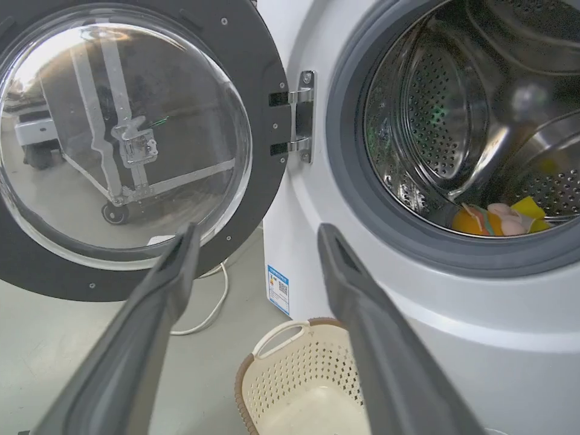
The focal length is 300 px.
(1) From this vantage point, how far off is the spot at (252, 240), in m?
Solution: Roughly 1.033m.
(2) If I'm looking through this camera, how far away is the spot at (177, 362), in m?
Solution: Roughly 0.610m.
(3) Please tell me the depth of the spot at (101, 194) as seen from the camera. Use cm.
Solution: Roughly 32.0cm.
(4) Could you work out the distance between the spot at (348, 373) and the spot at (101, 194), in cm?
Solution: Roughly 50.4cm.
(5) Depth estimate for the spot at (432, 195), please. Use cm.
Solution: Roughly 73.0cm.
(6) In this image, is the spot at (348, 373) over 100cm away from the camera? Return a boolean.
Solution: False
